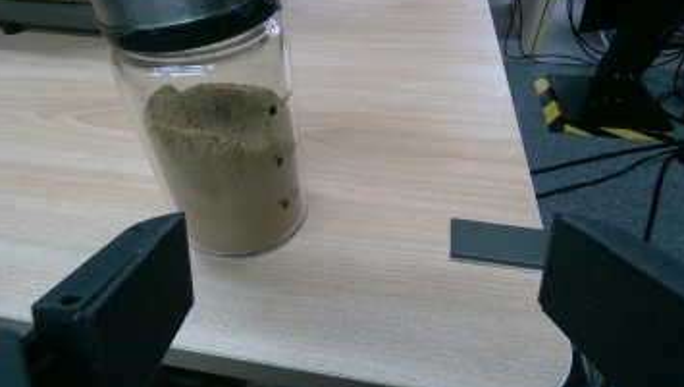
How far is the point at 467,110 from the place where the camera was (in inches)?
13.35

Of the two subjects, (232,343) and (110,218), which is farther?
(110,218)

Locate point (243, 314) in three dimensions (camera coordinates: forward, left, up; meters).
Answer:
(0.204, 0.048, -0.060)

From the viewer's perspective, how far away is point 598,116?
4.577 ft

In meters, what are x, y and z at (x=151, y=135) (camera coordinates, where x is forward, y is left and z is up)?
(0.180, 0.083, 0.025)

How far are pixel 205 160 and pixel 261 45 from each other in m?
0.055

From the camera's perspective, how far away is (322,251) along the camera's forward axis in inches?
9.18

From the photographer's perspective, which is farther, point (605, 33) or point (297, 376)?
point (605, 33)

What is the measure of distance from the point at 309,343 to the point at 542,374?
0.342 ft

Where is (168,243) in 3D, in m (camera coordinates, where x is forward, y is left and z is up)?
(0.085, 0.036, -0.010)

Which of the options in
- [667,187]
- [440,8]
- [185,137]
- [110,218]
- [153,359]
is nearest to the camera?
[153,359]

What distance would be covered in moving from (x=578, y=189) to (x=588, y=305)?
134.3 cm

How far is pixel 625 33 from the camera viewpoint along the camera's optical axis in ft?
4.306

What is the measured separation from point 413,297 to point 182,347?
0.114m

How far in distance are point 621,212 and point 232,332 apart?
1.301 meters

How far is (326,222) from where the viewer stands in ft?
0.818

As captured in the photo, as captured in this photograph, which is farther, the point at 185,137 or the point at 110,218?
the point at 110,218

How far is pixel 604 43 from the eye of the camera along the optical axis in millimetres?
1696

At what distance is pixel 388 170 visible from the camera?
284mm

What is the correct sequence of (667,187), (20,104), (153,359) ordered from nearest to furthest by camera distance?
(153,359)
(20,104)
(667,187)

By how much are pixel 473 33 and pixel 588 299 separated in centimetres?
41.9

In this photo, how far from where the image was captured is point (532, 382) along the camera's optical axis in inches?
7.14

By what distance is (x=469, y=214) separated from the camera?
10.06 inches
